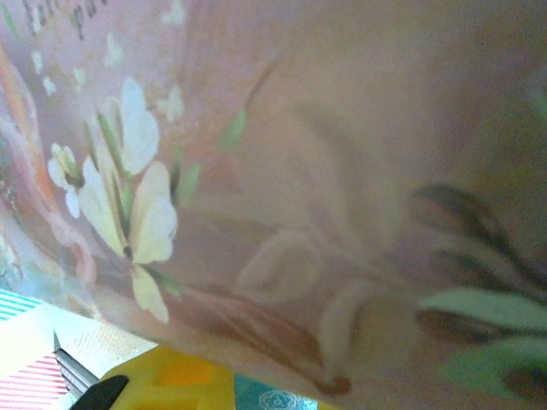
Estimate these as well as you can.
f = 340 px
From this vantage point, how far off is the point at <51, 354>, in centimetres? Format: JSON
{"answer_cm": 57.3}
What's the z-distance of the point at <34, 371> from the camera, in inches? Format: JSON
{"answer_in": 21.8}
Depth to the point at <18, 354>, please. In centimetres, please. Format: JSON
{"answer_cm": 53.8}
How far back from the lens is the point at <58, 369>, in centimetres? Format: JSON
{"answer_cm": 58.2}
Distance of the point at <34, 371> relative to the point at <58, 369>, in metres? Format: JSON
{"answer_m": 0.037}
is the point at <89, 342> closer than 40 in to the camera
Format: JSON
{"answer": true}
